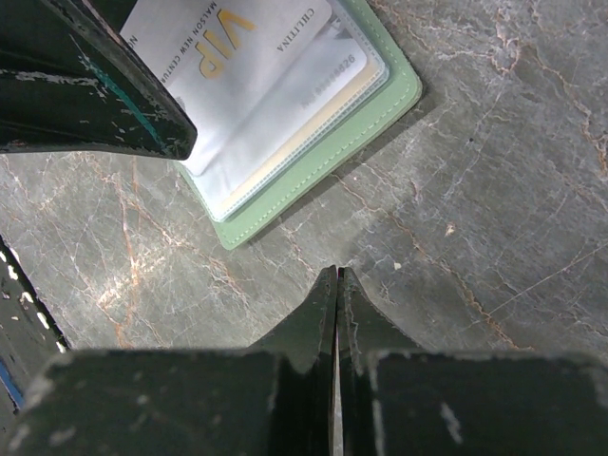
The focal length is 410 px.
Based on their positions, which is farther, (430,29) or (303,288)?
(303,288)

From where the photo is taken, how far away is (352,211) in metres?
0.158

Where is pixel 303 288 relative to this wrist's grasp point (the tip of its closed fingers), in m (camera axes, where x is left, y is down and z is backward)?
(0.012, 0.008, -0.025)

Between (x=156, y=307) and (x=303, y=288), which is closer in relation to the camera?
(x=303, y=288)

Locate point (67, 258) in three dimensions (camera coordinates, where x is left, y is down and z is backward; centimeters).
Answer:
(12.8, 1.7, -23.5)

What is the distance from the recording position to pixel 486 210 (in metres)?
0.137

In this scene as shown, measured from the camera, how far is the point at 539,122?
12.5cm

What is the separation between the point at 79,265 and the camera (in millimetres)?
232

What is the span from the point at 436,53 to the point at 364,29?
2.6cm

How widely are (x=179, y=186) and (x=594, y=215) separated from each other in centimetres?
16.6

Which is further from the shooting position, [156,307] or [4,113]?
[156,307]

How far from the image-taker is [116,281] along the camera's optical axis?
22.2 cm

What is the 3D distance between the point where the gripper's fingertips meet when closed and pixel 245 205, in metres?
0.049

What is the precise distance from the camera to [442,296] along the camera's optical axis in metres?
0.149

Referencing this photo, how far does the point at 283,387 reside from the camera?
38mm

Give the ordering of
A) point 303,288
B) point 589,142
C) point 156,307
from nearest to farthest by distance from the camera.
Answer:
point 589,142 → point 303,288 → point 156,307

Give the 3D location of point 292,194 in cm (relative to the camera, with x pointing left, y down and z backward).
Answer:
(0.4, -1.3, -15.8)

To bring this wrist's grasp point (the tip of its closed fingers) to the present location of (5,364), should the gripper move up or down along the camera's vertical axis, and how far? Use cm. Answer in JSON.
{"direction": "down", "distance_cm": 7.0}

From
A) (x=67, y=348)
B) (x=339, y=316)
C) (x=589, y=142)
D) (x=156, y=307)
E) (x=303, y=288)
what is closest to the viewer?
(x=339, y=316)

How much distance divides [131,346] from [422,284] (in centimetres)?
16.1

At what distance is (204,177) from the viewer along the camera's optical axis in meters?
0.174

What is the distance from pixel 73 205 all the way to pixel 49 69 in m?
0.132

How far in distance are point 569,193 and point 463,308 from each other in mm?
54

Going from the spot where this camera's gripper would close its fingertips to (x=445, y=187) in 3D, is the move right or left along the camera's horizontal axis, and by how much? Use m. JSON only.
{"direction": "right", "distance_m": 0.038}

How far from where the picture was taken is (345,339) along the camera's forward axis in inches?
3.29

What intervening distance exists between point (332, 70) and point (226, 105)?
4.6cm

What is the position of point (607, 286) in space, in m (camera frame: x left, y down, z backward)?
(-0.099, 0.019, -0.124)
